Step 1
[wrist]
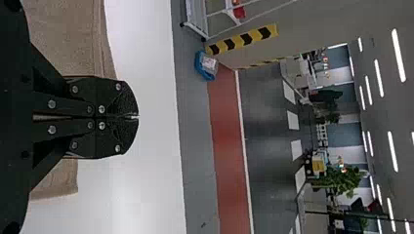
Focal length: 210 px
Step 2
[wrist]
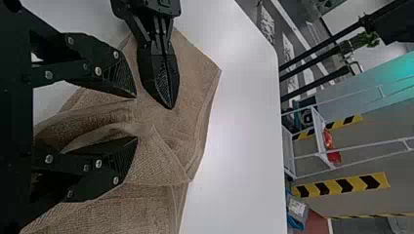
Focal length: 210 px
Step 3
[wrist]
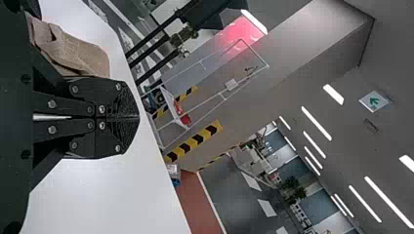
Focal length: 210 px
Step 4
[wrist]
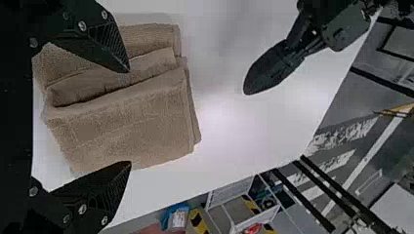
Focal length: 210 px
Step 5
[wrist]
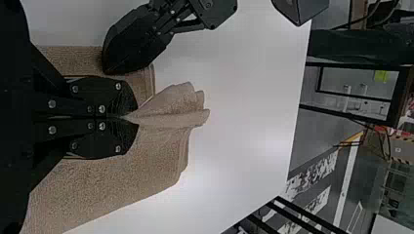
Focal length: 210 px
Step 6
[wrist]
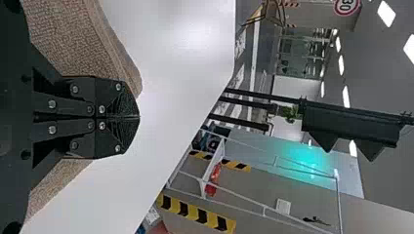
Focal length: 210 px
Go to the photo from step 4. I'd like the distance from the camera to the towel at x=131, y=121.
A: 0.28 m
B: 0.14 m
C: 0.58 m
A: 0.28 m
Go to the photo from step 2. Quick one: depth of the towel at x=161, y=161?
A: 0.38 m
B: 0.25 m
B: 0.25 m
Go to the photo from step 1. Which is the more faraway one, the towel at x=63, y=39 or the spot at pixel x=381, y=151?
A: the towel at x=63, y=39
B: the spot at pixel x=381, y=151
B: the spot at pixel x=381, y=151
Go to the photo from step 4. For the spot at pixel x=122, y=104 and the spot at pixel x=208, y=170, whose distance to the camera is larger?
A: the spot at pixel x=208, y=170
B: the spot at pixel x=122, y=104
A: the spot at pixel x=208, y=170
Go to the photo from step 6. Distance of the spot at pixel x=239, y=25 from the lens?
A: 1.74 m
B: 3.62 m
B: 3.62 m
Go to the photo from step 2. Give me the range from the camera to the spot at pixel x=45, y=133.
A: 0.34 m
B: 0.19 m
B: 0.19 m
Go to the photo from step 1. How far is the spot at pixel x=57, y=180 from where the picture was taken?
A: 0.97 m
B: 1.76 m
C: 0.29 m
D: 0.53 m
C: 0.29 m
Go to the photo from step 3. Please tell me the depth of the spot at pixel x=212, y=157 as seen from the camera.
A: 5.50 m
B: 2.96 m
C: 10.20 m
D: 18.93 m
B: 2.96 m
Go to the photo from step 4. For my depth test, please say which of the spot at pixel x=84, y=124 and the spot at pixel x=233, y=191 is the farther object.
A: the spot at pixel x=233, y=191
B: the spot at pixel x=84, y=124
A: the spot at pixel x=233, y=191
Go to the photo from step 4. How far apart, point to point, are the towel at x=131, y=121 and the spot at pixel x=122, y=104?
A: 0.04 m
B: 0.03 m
B: 0.03 m
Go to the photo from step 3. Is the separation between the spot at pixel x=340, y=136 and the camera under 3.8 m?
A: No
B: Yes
A: No
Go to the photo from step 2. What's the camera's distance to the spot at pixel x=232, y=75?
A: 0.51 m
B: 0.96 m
A: 0.51 m
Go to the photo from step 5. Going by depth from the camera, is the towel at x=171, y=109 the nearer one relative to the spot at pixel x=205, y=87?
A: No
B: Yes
B: Yes
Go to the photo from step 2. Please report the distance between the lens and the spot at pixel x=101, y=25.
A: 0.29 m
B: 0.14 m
A: 0.29 m
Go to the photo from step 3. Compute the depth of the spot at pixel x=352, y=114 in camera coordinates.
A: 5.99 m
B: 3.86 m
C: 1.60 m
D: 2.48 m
B: 3.86 m
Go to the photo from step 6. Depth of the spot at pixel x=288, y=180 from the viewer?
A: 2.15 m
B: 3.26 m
A: 2.15 m
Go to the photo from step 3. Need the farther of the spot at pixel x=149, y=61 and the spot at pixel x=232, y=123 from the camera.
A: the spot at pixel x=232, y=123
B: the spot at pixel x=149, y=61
B: the spot at pixel x=149, y=61
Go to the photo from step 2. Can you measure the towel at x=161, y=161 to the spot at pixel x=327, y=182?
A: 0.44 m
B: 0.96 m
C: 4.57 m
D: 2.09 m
D: 2.09 m
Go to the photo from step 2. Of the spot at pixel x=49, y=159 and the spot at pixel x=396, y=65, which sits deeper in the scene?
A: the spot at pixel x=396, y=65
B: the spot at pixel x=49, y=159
A: the spot at pixel x=396, y=65
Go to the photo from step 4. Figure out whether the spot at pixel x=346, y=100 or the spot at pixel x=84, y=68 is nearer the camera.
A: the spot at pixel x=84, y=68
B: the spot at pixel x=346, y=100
A: the spot at pixel x=84, y=68
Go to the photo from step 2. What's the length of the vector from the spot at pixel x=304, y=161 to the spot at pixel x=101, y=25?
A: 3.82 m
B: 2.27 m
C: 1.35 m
B: 2.27 m
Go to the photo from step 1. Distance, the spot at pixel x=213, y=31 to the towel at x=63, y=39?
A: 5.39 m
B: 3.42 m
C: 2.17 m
C: 2.17 m
